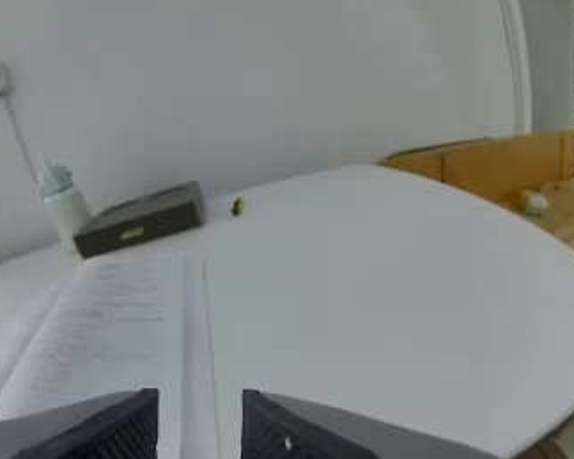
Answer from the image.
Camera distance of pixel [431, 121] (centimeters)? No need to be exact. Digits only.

93

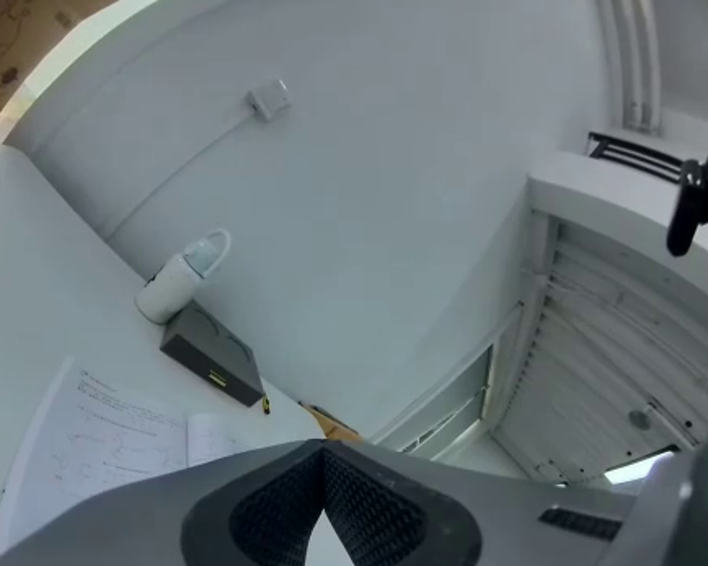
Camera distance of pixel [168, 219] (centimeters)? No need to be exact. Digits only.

50

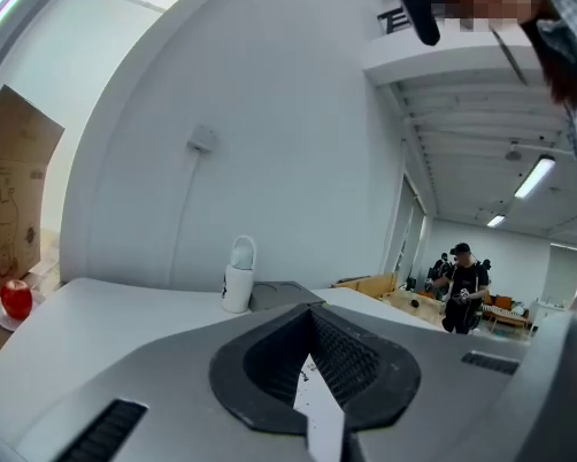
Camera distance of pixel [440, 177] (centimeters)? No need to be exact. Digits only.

248

